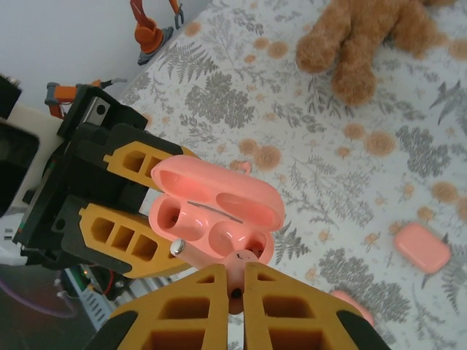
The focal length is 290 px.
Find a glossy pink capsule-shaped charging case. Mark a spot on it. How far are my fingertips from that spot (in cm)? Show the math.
Where the fingertips would meet: at (236, 279), depth ≈ 9.4 cm
Glossy pink capsule-shaped charging case: at (217, 208), depth ≈ 12.5 cm
Ahead = object depth − fingertip depth = 12.5 − 9.4 = 3.1 cm
Right of the fingertips ≈ -0.8 cm
Down from the fingertips ≈ -1.9 cm
Straight-line distance = √(ahead² + right² + down²) = √(3.1² + (-0.8)² + (-1.9)²) = 3.7 cm
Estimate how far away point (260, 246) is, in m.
0.127
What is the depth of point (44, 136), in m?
0.153
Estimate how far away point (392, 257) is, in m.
0.381
